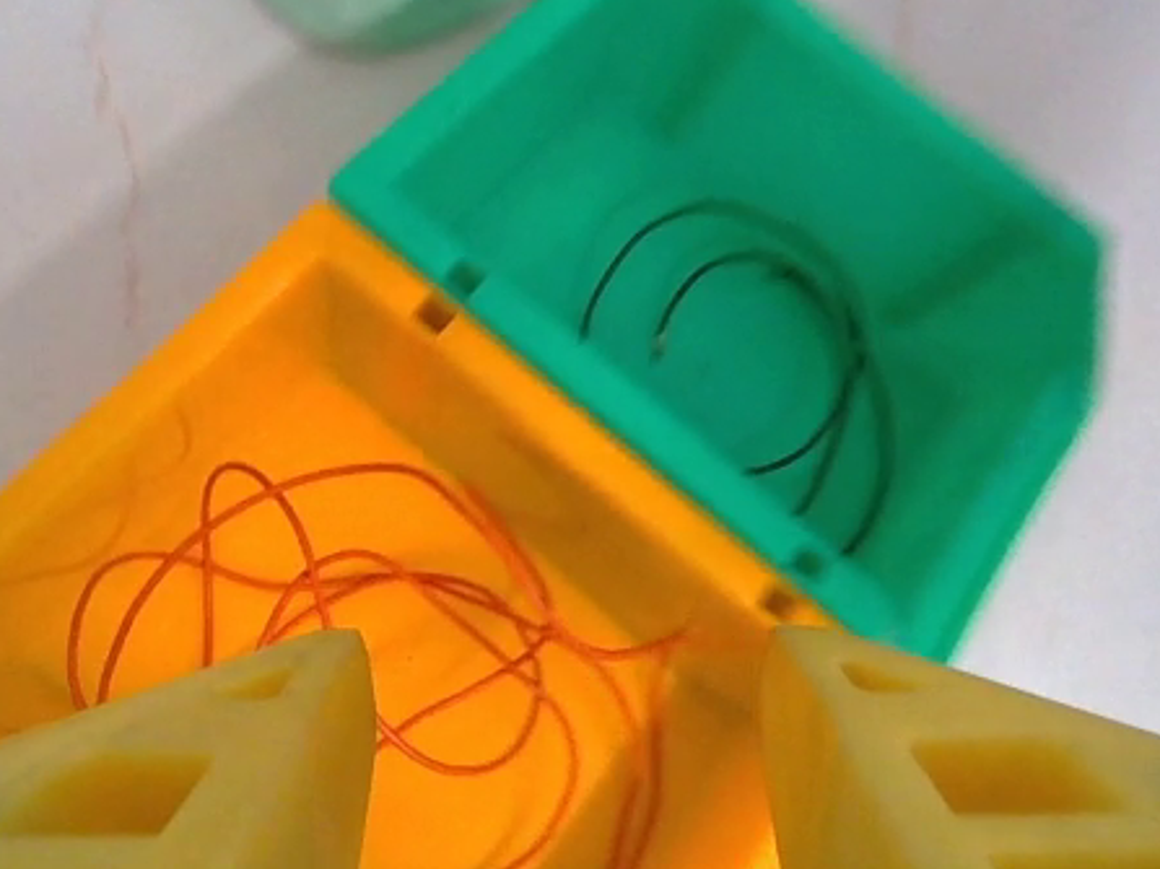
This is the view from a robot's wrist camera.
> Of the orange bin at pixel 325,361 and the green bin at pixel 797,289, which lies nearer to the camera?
the orange bin
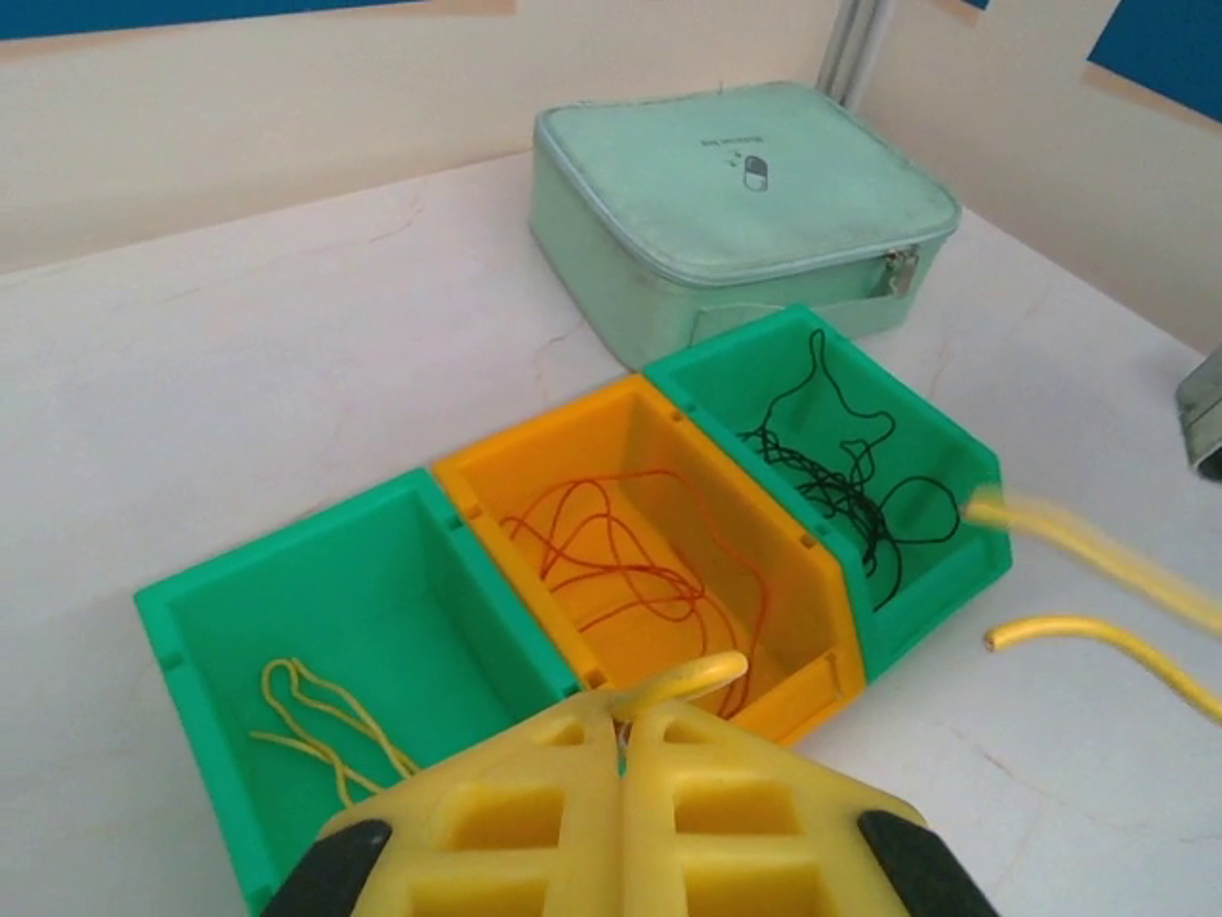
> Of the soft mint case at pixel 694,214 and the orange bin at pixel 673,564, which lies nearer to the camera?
the orange bin
